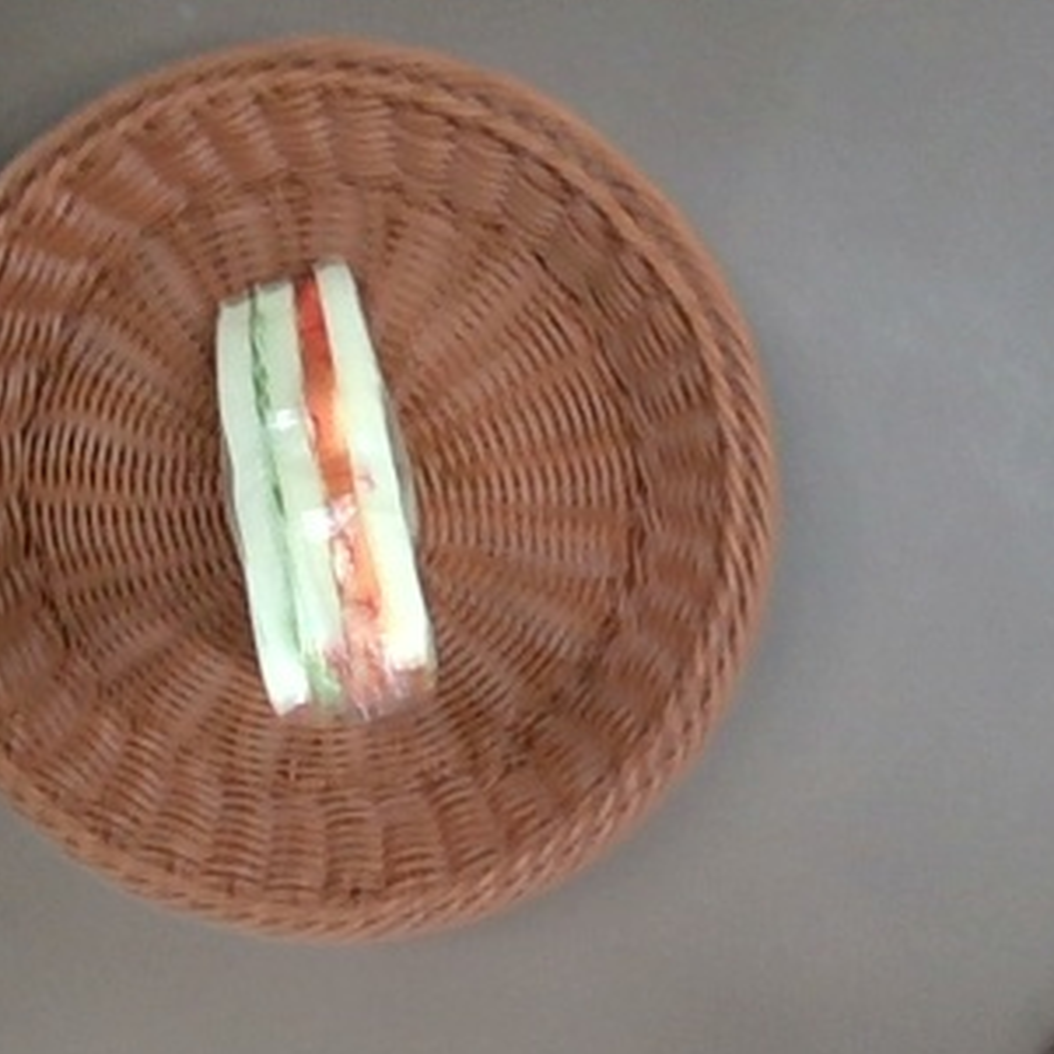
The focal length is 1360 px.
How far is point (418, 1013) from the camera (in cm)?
54.5
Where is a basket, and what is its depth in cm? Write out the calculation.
Location: (565, 355)
Edges: (327, 43), (327, 936)
Apparent span = 936 - 43 = 893 px
Physical span ≈ 29.0 cm
Distance from the camera = focal length × physical span / apparent span = 1360 × 29.0 / 893 = 44.2 cm
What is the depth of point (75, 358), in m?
0.474
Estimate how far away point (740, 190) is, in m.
0.463
